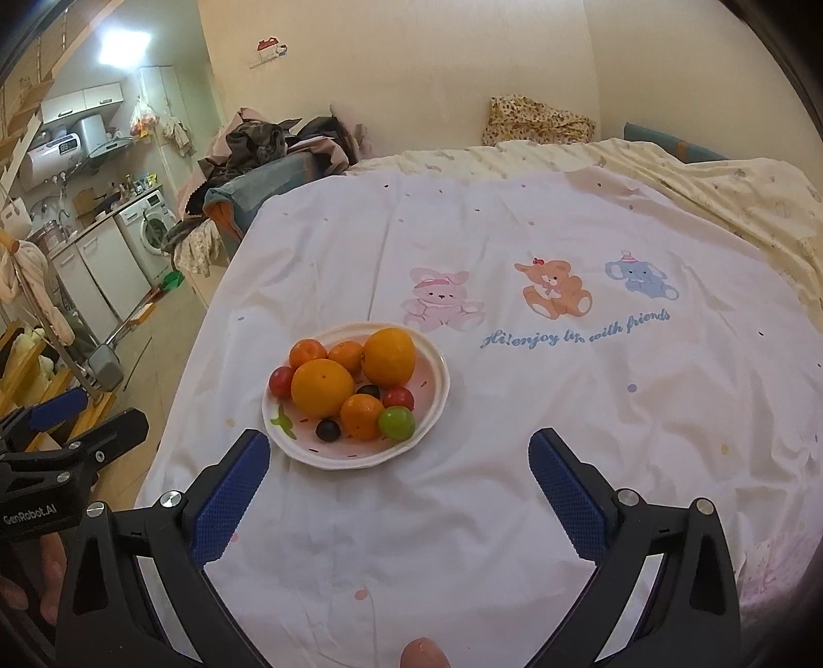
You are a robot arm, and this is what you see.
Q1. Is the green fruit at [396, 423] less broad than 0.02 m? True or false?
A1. False

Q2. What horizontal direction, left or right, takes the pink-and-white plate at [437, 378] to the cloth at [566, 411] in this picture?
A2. Right

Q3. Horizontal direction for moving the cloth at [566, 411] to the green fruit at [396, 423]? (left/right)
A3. Left

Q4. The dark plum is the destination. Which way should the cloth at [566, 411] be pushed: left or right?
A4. Left

